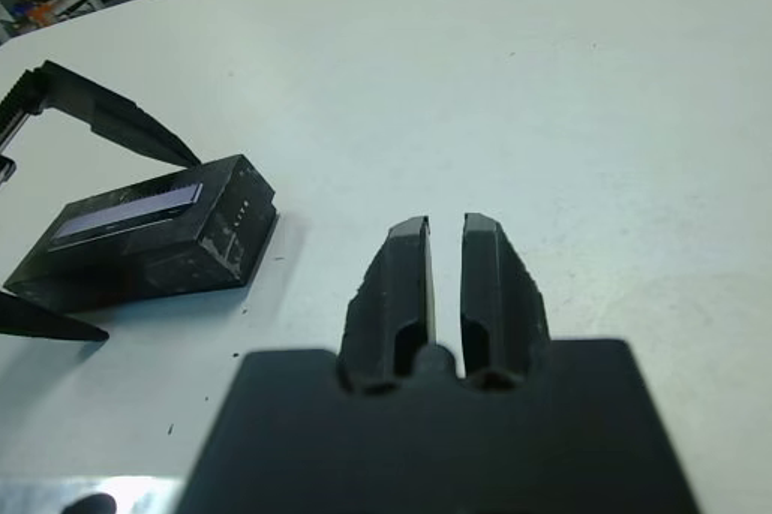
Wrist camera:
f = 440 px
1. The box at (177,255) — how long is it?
117 mm.
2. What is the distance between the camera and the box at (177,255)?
184 mm.
